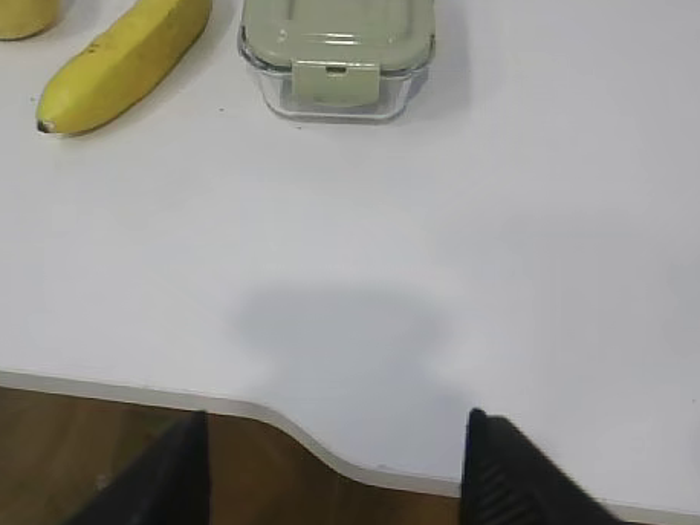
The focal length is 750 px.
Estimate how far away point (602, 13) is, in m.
0.51
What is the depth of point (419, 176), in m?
0.42
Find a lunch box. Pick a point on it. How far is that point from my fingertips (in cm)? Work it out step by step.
Where the fingertips would meet: at (333, 467), depth ~ 12.1 cm
Lunch box: at (338, 40), depth ~ 39.1 cm
Forward = object depth - fingertip depth = 39.1 - 12.1 = 27.0 cm
Right of the fingertips ~ 0.0 cm
Down from the fingertips ~ -16.5 cm
Total distance = sqrt(forward**2 + right**2 + down**2) = sqrt(27.0**2 + 0.0**2 + (-16.5)**2) = 31.6 cm
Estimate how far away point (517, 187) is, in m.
0.42
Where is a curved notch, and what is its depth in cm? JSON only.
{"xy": [309, 438], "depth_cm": 33.5}
